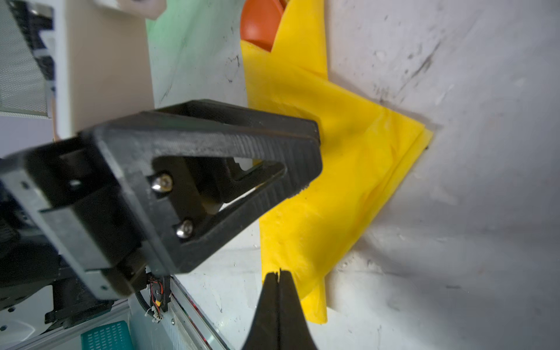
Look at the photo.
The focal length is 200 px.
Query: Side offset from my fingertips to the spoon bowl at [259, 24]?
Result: The sideways correction needed to align the end effector with the spoon bowl is 9 millimeters left.
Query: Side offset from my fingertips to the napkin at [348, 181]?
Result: The sideways correction needed to align the end effector with the napkin is 40 millimeters right.
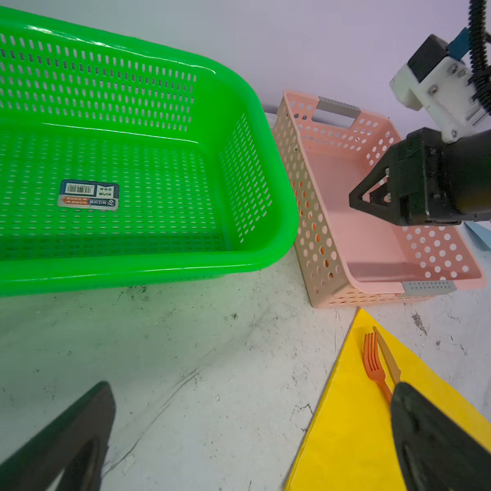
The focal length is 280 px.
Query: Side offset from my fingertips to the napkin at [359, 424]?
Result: The sideways correction needed to align the end effector with the napkin at [359, 424] is 104 millimeters right.
